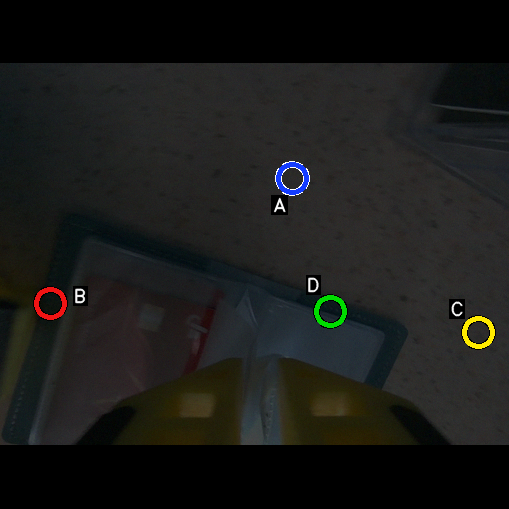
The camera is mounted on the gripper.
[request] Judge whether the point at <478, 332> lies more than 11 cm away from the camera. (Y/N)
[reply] Y.
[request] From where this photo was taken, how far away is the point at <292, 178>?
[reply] In this image, the depth of the point at <292, 178> is roughly 13.0 cm.
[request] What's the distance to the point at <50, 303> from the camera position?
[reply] The estimated depth of the point at <50, 303> from the camera is 12.7 cm.
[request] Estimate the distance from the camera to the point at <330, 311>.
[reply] Measured from the camera, the point at <330, 311> is 14.4 cm away.
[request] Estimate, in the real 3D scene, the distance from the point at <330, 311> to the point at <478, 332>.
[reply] A string stretched from the point at <330, 311> to the point at <478, 332> would measure 8.2 cm.
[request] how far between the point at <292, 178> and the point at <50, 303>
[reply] The 3D distance between the point at <292, 178> and the point at <50, 303> comes to 11.2 cm.
